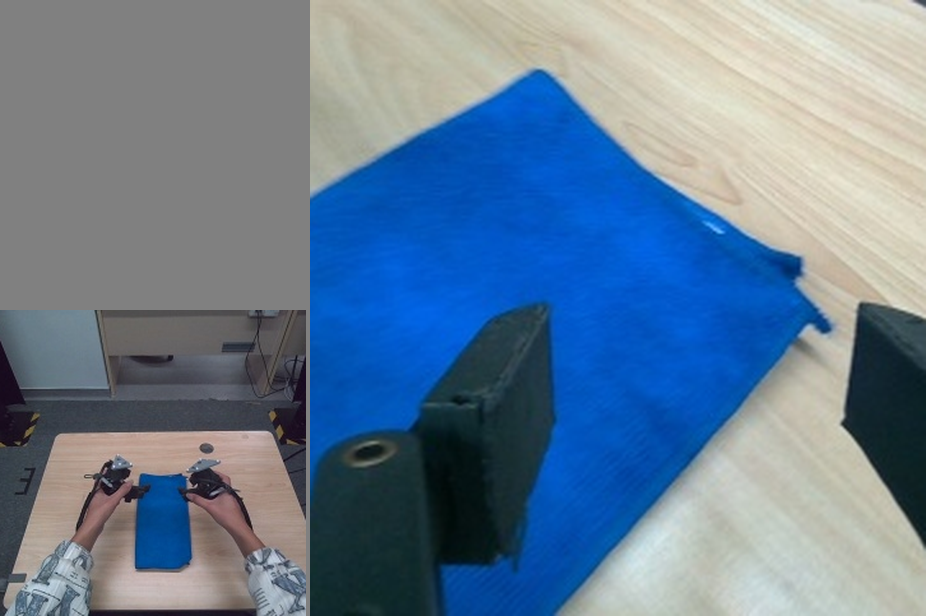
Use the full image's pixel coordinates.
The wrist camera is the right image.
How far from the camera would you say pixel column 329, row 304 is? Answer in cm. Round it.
Pixel column 329, row 304 appears at a camera distance of 18 cm.
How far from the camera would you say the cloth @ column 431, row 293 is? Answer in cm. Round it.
The cloth @ column 431, row 293 appears at a camera distance of 19 cm.
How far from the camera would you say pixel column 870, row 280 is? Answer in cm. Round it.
Pixel column 870, row 280 appears at a camera distance of 20 cm.
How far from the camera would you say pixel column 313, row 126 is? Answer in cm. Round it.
Pixel column 313, row 126 appears at a camera distance of 23 cm.
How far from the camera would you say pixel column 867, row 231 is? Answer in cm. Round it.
Pixel column 867, row 231 appears at a camera distance of 21 cm.
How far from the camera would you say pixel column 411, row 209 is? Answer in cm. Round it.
Pixel column 411, row 209 appears at a camera distance of 20 cm.
